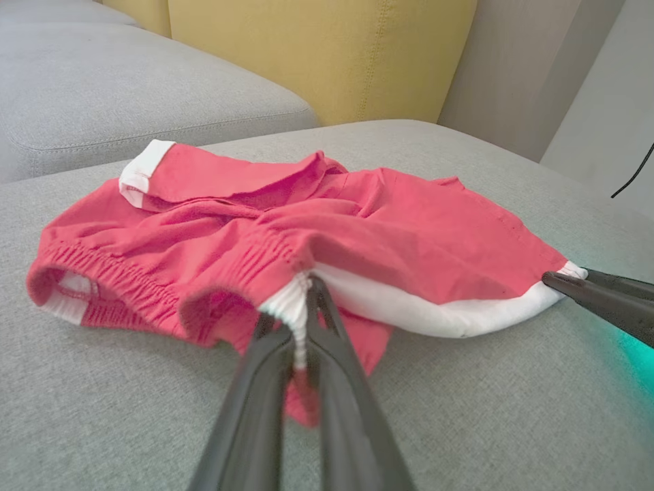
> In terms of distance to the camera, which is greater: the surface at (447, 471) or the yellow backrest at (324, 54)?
The yellow backrest at (324, 54) sits farther back.
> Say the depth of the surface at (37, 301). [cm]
Roughly 14.7 cm from the viewpoint.
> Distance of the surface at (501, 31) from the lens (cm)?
74.7 cm or so.
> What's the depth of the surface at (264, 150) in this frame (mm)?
It's about 369 mm away.
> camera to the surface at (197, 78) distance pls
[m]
It's roughly 0.628 m from the lens.
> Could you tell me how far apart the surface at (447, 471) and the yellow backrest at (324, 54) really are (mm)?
Close to 751 mm.
